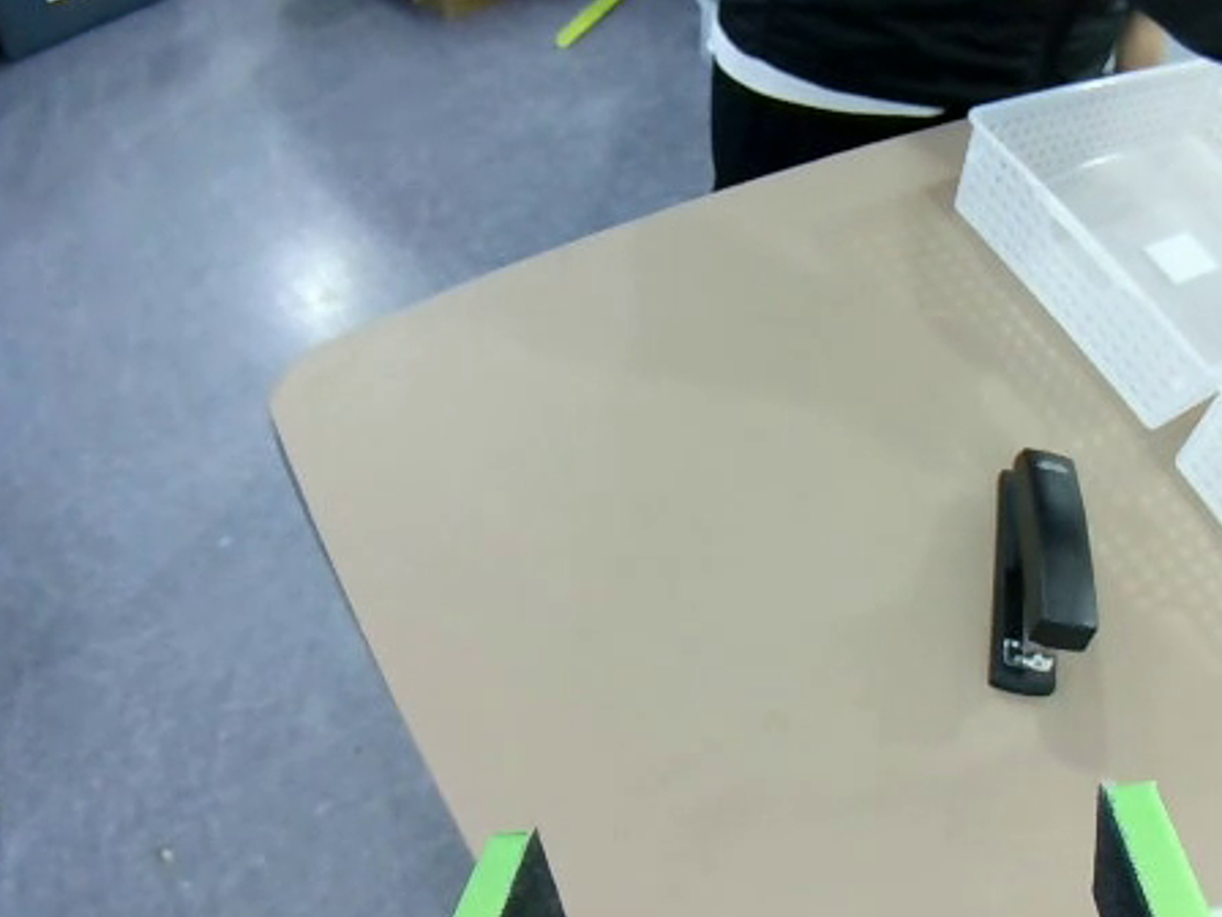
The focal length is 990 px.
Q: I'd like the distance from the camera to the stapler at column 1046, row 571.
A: About 42.6cm.
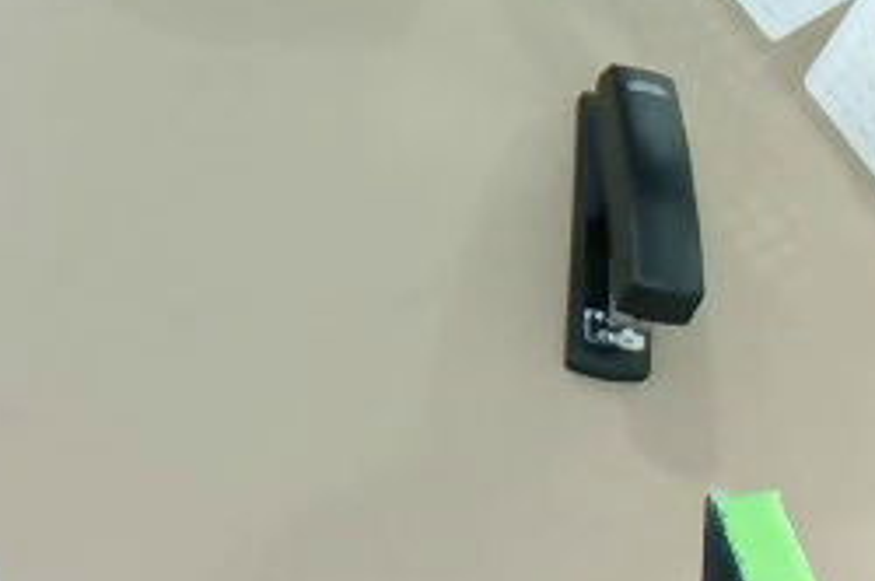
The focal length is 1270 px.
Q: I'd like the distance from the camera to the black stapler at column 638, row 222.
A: About 42.6cm.
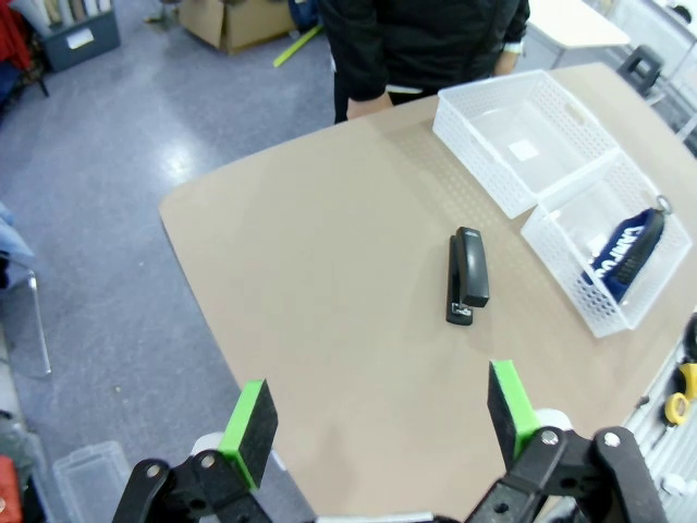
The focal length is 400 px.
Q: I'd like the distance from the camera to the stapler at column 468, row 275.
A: About 42.7cm.
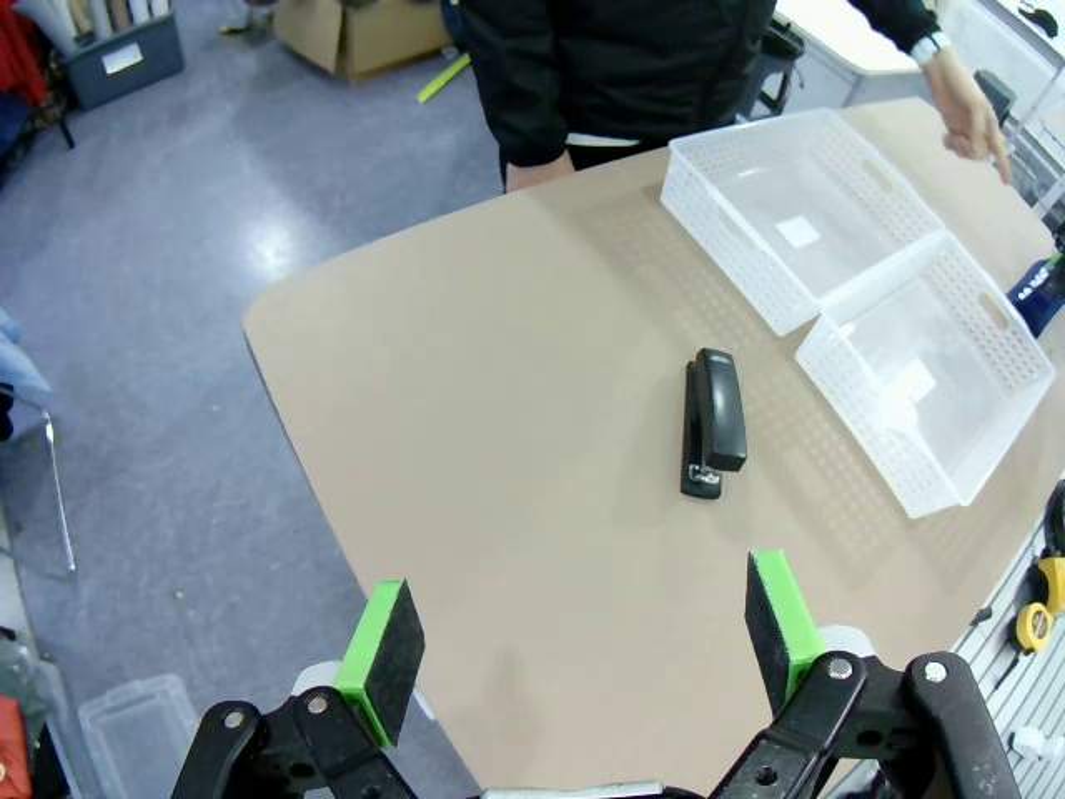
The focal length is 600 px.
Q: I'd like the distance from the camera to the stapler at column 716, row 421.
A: About 42.7cm.
